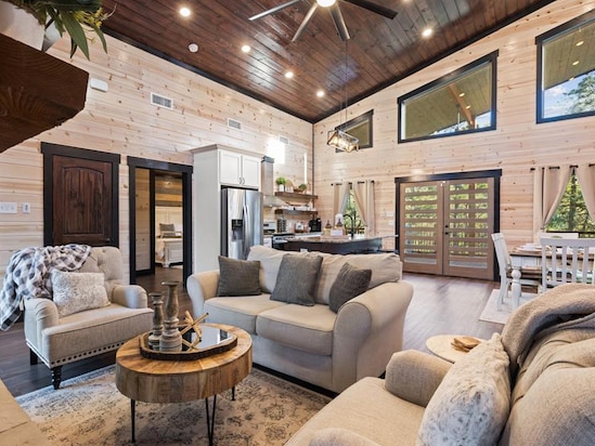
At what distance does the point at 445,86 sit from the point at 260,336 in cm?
675

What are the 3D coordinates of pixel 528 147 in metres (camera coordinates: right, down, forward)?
(4.15, -1.36, 6.17)

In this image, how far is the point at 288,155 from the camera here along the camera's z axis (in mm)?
8052

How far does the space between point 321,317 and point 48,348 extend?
6.28 ft

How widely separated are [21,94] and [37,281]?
112 inches

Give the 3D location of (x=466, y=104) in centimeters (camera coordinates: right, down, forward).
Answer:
(344, -242, 696)

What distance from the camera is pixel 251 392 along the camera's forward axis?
7.67 ft

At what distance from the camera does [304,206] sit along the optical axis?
8.36m

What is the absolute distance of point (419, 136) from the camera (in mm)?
7327

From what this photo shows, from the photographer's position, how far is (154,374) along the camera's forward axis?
5.30 ft

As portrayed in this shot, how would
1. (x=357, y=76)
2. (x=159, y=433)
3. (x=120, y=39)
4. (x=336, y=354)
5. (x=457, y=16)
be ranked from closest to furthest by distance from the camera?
(x=159, y=433)
(x=336, y=354)
(x=120, y=39)
(x=457, y=16)
(x=357, y=76)

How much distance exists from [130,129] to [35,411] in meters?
3.95

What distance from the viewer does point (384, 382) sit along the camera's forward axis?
5.34ft

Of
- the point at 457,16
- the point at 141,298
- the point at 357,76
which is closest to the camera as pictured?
the point at 141,298

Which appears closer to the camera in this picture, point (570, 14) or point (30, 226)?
point (30, 226)

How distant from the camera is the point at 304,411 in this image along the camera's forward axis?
6.98 feet

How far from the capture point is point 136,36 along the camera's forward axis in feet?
15.8

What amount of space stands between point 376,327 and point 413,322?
6.74ft

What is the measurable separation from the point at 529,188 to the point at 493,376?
21.4ft

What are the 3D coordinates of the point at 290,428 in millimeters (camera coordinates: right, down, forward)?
(-40, 1198, 1957)

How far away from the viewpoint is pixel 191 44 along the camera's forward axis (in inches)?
202

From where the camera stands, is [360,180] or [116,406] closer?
[116,406]

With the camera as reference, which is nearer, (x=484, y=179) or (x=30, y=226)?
(x=30, y=226)
